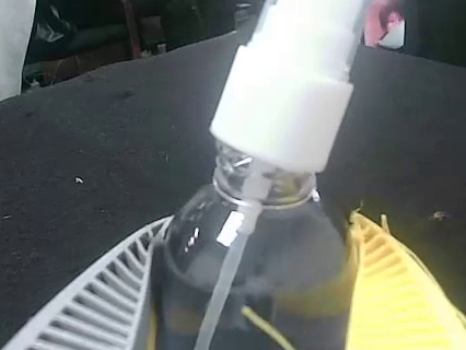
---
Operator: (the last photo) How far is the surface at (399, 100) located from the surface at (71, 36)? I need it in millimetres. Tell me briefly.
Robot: Somewhere around 1110 mm.
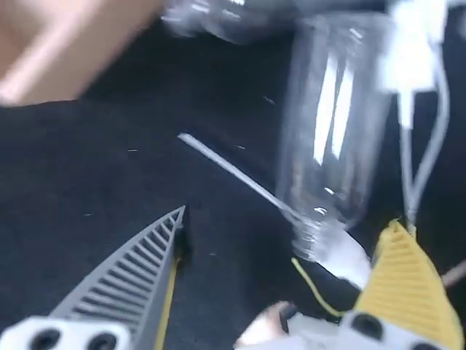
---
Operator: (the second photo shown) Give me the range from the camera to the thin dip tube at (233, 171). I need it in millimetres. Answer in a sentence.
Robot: It's roughly 193 mm from the lens.
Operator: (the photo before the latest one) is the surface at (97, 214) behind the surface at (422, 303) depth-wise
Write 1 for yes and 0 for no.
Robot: 1
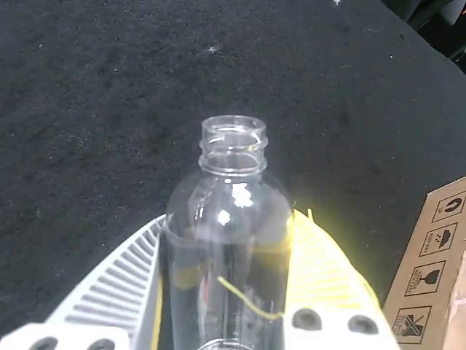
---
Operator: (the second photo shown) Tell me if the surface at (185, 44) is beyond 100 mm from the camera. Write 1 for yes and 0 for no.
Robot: 1
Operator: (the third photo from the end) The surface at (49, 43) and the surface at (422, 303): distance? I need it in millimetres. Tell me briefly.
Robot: Just about 1319 mm.
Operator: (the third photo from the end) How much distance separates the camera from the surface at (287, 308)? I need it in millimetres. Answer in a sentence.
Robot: It's 93 mm away.
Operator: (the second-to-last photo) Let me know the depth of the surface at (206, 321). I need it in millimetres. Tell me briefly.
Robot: Close to 211 mm.
